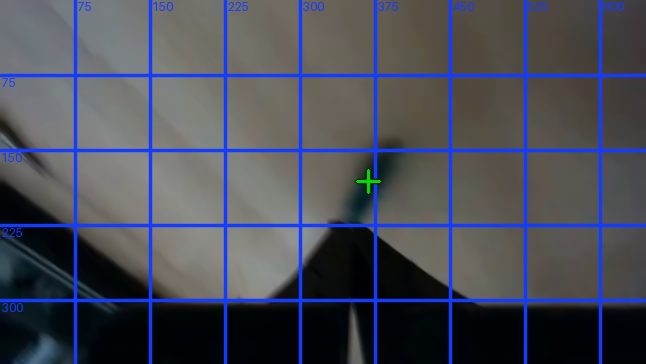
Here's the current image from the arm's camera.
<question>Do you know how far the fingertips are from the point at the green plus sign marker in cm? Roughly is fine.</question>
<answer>2 cm.</answer>
